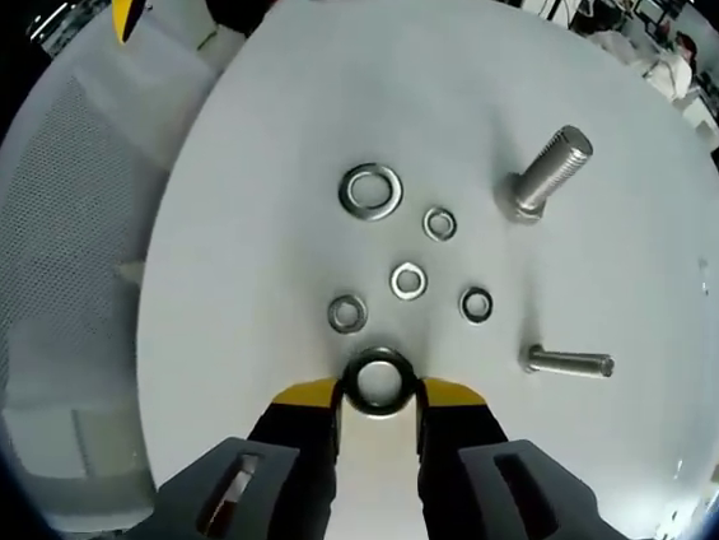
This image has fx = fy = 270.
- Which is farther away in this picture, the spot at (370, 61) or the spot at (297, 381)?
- the spot at (370, 61)
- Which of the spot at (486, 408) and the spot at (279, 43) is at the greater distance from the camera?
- the spot at (279, 43)
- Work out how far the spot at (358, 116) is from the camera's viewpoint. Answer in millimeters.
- about 159 millimeters
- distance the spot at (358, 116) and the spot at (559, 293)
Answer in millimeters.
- about 169 millimeters
